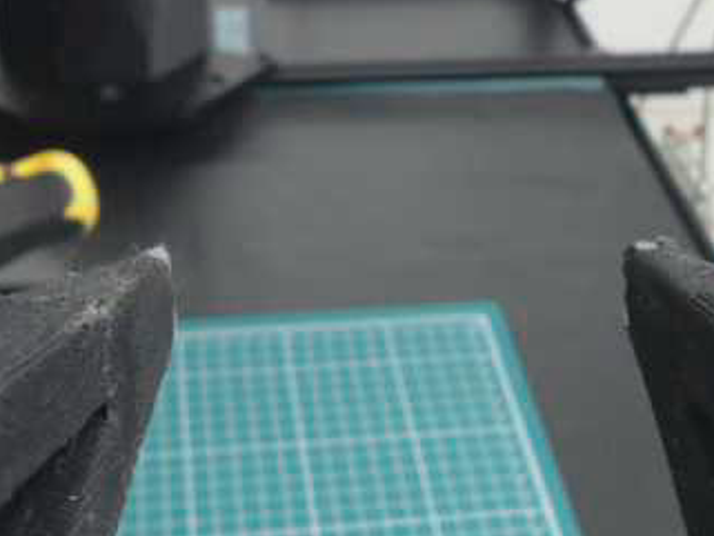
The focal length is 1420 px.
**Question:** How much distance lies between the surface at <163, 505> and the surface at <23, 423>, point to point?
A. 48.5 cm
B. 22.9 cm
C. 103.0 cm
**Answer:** A.

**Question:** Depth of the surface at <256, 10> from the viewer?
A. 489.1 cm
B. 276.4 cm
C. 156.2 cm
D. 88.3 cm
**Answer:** D.

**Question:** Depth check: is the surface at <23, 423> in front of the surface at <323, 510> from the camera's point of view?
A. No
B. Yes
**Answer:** B.

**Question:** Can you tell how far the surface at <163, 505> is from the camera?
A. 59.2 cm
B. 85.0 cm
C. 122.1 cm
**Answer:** A.

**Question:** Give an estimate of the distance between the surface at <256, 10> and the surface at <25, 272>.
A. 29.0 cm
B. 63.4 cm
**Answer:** A.

